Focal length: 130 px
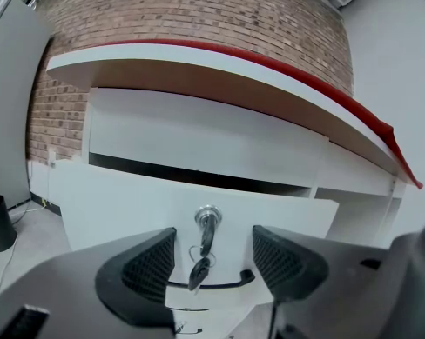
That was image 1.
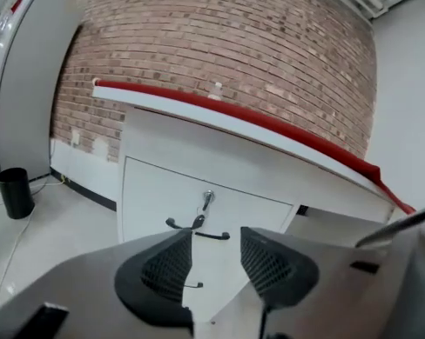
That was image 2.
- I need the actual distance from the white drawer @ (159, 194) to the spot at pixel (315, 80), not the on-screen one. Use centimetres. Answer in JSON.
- {"estimate_cm": 105.2}
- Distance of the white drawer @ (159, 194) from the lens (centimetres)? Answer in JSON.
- {"estimate_cm": 20.9}
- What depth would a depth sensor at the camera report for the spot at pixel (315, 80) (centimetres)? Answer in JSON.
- {"estimate_cm": 61.4}
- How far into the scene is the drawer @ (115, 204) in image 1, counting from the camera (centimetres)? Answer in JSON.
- {"estimate_cm": 9.1}
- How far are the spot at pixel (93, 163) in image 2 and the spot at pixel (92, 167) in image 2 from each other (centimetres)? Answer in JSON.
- {"estimate_cm": 2.8}
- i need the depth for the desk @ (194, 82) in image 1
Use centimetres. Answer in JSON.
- {"estimate_cm": 9.1}
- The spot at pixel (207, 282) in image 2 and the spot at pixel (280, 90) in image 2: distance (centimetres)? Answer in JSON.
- {"estimate_cm": 92.5}
